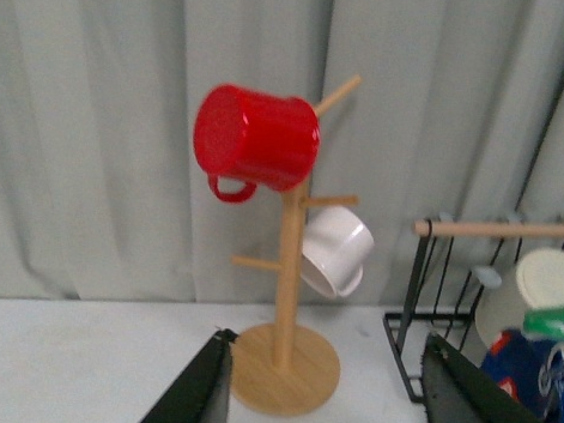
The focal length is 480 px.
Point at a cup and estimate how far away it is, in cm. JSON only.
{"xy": [256, 139], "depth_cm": 32.3}
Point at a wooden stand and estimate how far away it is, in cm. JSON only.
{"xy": [286, 370], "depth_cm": 50.0}
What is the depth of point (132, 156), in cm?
46.5
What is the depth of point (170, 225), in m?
0.519
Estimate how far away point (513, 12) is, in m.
0.411
